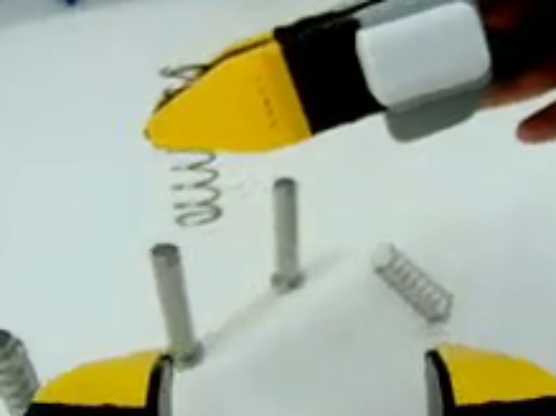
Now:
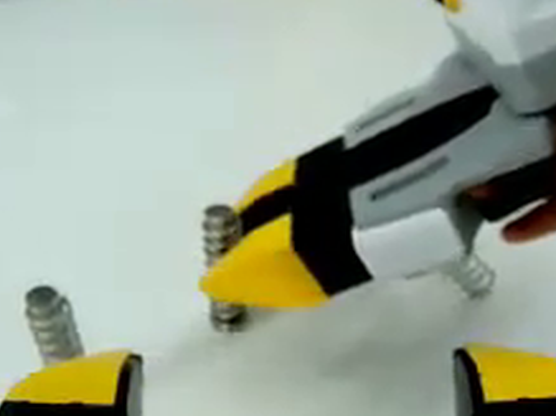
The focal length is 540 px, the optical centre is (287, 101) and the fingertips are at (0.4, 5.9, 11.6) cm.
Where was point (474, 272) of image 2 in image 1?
[432, 298]
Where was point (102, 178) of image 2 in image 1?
[60, 217]
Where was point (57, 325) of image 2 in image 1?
[13, 367]
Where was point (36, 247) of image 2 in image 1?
out of view
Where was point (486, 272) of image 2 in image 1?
[443, 297]
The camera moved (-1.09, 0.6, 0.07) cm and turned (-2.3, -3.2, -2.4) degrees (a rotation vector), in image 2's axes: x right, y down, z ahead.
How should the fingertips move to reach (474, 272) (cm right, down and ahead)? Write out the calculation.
Same point in image 1: (432, 298)
Lens distortion: too large to triangulate
Estimated depth ≈ 23.1 cm
Right of the camera ≈ 8.7 cm
Down from the camera ≈ 7.9 cm
From the fingertips = (right, down, depth) − fingertips = (8.7, 7.9, 23.1) − (0.4, 5.9, 11.6) = (8.3, 2.0, 11.5) cm
Is that point where the fingertips would close? no
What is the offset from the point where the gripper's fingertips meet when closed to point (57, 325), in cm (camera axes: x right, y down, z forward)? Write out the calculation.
Same point in image 1: (13, 367)
Lens distortion: too large to triangulate
Estimated depth ≈ 14.8 cm
Right of the camera ≈ -7.2 cm
Down from the camera ≈ 7.1 cm
From the fingertips = (right, down, depth) − fingertips = (-7.2, 7.1, 14.8) − (0.4, 5.9, 11.6) = (-7.6, 1.2, 3.2) cm
Is that point where the fingertips would close? no
